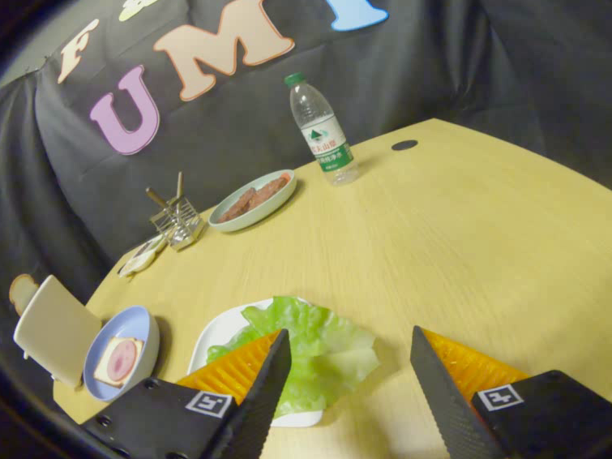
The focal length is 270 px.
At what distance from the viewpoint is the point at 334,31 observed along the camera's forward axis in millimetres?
566

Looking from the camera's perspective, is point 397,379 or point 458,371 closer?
point 458,371

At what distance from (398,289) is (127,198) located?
1055 millimetres

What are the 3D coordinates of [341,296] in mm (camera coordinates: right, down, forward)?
(32, 72, 242)

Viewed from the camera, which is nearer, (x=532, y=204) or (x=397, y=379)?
(x=397, y=379)

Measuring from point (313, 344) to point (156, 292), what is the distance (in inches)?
16.65

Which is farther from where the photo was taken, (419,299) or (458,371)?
(419,299)

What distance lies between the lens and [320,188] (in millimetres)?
529

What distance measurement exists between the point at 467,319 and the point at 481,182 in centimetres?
23.8

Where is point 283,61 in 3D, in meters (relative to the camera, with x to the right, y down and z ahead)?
(-0.094, -0.565, 0.637)

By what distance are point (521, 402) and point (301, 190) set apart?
558 millimetres

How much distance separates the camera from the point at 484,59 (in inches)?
20.11

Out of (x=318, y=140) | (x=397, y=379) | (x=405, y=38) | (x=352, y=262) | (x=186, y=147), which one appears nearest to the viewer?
(x=397, y=379)

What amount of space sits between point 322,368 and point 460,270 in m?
0.15

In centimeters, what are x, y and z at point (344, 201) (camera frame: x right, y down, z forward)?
(6.2, -5.2, 42.5)

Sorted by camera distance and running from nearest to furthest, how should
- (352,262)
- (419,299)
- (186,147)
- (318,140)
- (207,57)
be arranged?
(419,299)
(352,262)
(318,140)
(207,57)
(186,147)

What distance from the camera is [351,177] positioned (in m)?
0.48

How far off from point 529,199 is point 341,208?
27.0cm

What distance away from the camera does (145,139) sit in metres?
0.77

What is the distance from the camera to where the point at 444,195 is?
0.31m

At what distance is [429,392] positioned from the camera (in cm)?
9.4

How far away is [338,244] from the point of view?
32.5 cm

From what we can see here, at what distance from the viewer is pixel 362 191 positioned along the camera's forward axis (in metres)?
0.43
